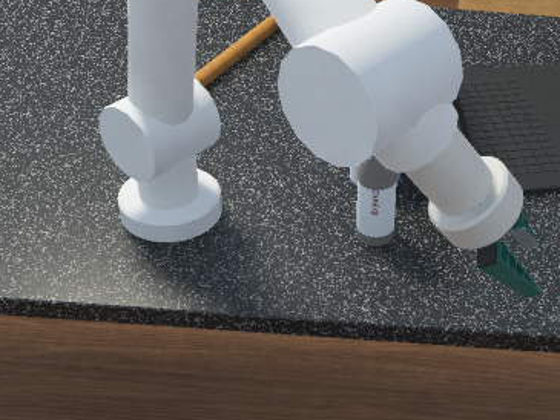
> Give me the range from the camera to the bottle at x=375, y=203. A rough figure will do.
1.3 m
> Camera-to-laptop at x=534, y=126 range? A rough figure will do.
1.5 m
> Give an estimate of the distance between the surface at x=385, y=394 and the surface at x=539, y=54. A rough figure will do.
0.9 m
> i need the depth for the surface at x=539, y=54
A rough figure will do.
1.7 m
> Is it the surface at x=385, y=394 or the surface at x=393, y=224 that's farther from the camera?
the surface at x=385, y=394
> Camera-wise, the surface at x=180, y=354 or the surface at x=497, y=80, which is closer?
the surface at x=497, y=80
> Along the viewing direction, how far away is the surface at x=364, y=249? A rough figure will do.
1.3 m
> Tell me the distance from the viewpoint to the surface at x=92, y=3. A rough figure will do.
1.9 m
